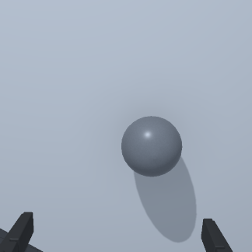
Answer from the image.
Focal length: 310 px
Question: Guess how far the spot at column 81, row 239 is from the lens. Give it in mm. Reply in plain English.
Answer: It's about 243 mm away.

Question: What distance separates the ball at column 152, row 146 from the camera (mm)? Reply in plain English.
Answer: It's 182 mm away.

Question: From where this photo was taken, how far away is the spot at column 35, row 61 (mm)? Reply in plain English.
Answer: Depth: 206 mm.

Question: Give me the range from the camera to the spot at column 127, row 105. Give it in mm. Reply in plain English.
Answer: Roughly 215 mm from the viewpoint.

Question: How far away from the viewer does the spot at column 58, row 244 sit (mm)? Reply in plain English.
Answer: Somewhere near 244 mm.

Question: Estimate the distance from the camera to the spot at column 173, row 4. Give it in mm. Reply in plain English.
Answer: The depth is 198 mm.

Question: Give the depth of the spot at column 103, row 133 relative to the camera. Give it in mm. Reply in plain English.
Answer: I'd estimate 220 mm.

